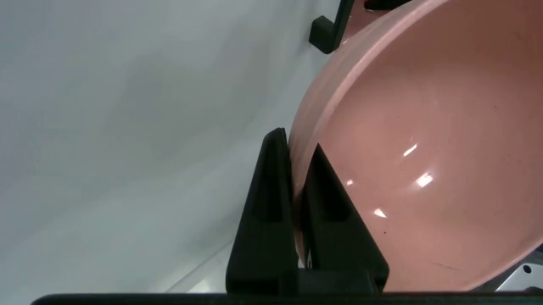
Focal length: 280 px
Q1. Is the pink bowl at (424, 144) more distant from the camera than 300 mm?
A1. No

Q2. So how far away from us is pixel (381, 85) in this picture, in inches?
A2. Pixel (381, 85) sits about 5.7 in away.

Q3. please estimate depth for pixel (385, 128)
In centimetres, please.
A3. Close to 16.2 cm.

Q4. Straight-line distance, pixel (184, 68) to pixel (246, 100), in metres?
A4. Approximately 0.070 m.

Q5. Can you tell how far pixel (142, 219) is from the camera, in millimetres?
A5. It's about 237 mm away.

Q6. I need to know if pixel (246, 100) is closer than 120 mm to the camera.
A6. No

